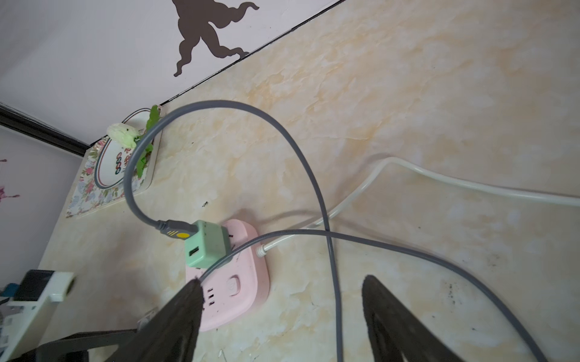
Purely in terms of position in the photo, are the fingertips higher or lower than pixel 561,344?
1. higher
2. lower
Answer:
1. higher
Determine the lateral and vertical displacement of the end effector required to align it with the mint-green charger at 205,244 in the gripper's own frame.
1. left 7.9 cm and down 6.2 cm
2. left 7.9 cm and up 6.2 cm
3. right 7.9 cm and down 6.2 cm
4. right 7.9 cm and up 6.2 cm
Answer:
1. left 7.9 cm and down 6.2 cm
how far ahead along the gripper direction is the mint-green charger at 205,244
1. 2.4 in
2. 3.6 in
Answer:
2. 3.6 in
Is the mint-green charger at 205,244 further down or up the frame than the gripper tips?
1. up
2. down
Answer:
1. up
